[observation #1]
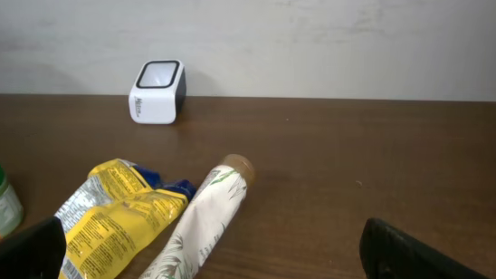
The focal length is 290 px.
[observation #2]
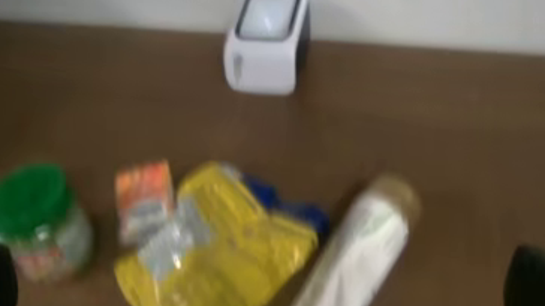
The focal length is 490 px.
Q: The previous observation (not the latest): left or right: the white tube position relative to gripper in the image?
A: Left.
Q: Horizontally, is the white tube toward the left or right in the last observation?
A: Right.
